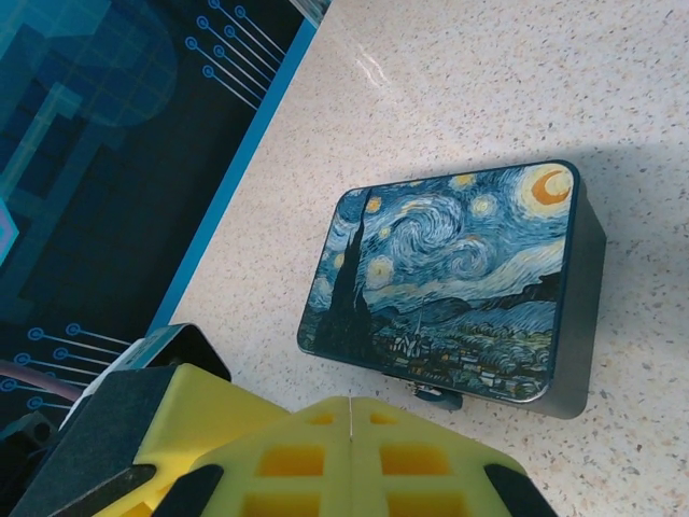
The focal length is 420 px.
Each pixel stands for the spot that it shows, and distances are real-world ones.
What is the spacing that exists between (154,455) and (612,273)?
263 mm

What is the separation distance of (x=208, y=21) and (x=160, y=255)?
1.204ft

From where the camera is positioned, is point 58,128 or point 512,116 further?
point 58,128

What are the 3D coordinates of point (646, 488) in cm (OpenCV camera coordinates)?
(14.9, 11.2, 20.7)

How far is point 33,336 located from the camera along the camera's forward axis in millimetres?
568

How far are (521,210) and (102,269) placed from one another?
1.938 ft

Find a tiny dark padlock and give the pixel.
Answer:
(436,394)

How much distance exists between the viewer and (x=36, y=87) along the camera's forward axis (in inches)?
20.46

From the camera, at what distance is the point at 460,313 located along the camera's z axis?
226 millimetres

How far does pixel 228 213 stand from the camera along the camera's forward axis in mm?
614

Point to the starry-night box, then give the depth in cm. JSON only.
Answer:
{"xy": [452, 291], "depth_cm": 23.5}

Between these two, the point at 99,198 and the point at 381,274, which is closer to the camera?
the point at 381,274

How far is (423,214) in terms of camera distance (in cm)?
26.9

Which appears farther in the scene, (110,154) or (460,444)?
(110,154)

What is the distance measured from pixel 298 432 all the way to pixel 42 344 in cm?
65.4

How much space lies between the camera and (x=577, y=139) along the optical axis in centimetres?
30.3

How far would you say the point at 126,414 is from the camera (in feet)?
0.360

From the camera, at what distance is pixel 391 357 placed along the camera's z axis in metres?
0.245

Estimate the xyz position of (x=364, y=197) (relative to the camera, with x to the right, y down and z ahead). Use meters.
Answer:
(0.014, -0.048, 0.313)
